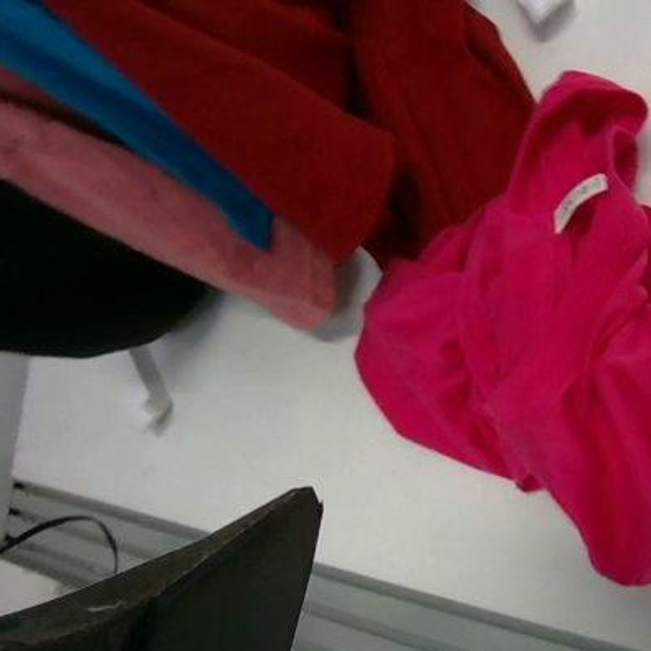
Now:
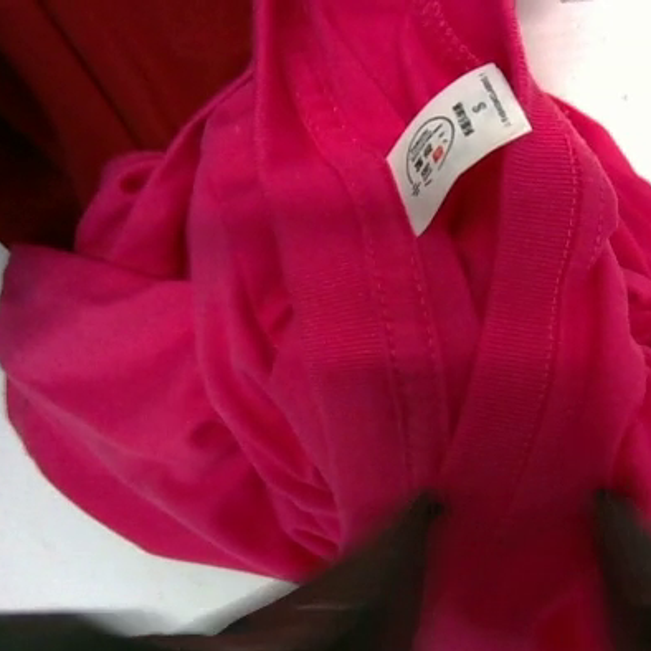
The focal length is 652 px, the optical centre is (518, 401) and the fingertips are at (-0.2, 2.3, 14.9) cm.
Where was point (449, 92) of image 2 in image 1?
[582, 183]
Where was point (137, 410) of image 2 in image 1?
[424, 335]
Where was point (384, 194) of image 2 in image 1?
[549, 224]
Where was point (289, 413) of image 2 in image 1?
[489, 316]
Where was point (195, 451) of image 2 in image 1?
[441, 356]
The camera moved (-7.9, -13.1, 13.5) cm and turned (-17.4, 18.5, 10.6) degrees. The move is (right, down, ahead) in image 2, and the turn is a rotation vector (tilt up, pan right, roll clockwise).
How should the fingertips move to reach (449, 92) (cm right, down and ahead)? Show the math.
In image 1: (582, 183)
Lens distortion: small
Corrected for the turn = (582, 183) rotated by (17.4, -18.5, -10.6) degrees = (288, -73)
Shift in y = -73 - 92 = -165 px
Pixels from centre = -73 - 401 = -474 px
Depth = (focal length × move down - pixels from centre × move ahead) / shift = (652 × (-13.1) - (-474) × 13.5) / (-165) = (-8541.2 - (-6399)) / (-165) = -2142.2 / (-165) = 13.0 cm
Right of the camera = (x - centre x) × depth / focal length = (449 - 518) × 13.0 / 652 = -1.4 cm
Down from the camera = (y - centre y) × depth / focal length = (92 - 401) × 13.0 / 652 = -6.2 cm
Offset = (right, down, depth) - fingertips = (-1.4, -6.2, 13.0) - (-0.2, 2.3, 14.9) = (-1.2, -8.5, -1.9) cm
Is that point where the fingertips would close? no
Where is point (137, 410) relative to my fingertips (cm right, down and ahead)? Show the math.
In image 1: (424, 335)
Lens distortion: small
Corrected for the turn = (424, 335) rotated by (17.4, -18.5, -10.6) degrees = (137, 146)
Shift in y = 146 - 410 = -264 px
Pixels from centre = 146 - 401 = -255 px
Depth = (focal length × move down - pixels from centre × move ahead) / shift = (652 × (-13.1) - (-255) × 13.5) / (-264) = (-8541.2 - (-3442.5)) / (-264) = -5098.7 / (-264) = 19.3 cm
Right of the camera = (x - centre x) × depth / focal length = (137 - 518) × 19.3 / 652 = -11.3 cm
Down from the camera = (y - centre y) × depth / focal length = (410 - 401) × 19.3 / 652 = 0.3 cm
Offset = (right, down, depth) - fingertips = (-11.3, 0.3, 19.3) - (-0.2, 2.3, 14.9) = (-11.1, -2.0, 4.4) cm
Is that point where the fingertips would close? no
